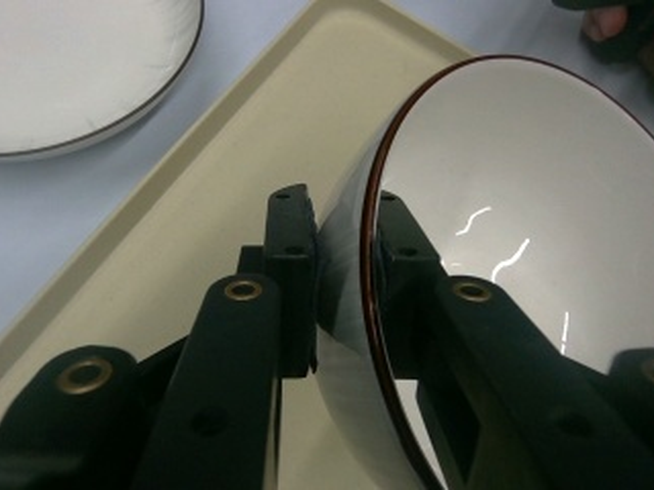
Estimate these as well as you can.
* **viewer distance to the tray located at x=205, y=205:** 22 cm
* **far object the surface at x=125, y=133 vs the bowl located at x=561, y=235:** the surface at x=125, y=133
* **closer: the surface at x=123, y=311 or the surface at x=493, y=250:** the surface at x=493, y=250
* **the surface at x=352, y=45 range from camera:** 27 cm
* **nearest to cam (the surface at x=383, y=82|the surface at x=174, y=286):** the surface at x=174, y=286
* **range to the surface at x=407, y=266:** 7 cm
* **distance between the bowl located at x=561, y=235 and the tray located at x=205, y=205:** 15 cm
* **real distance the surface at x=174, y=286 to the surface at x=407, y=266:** 16 cm
